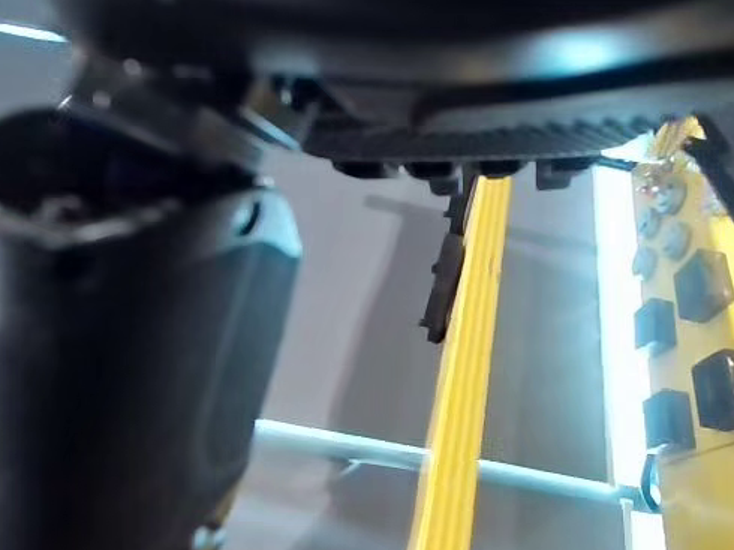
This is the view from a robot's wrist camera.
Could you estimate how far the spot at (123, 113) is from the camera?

About 5.2cm from the camera.

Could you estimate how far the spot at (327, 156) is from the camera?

About 9.5cm from the camera.

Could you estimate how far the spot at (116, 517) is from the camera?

About 6.0cm from the camera.

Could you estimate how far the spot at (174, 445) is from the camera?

About 6.8cm from the camera.

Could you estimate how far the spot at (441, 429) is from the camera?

About 54.2cm from the camera.

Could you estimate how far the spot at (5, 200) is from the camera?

About 5.0cm from the camera.

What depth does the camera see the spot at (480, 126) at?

Around 6.9cm.

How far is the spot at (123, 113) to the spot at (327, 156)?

About 4.7cm, straight-line.

